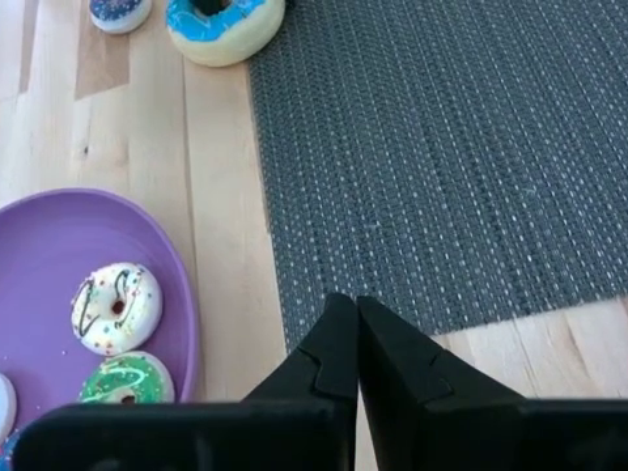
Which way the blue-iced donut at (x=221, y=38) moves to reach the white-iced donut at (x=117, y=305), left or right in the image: left.
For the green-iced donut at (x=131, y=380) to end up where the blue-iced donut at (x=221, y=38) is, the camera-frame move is 2.7 centimetres to the right, 19.0 centimetres up and 6.7 centimetres forward.
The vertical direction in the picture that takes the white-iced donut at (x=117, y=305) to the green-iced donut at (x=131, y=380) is down.
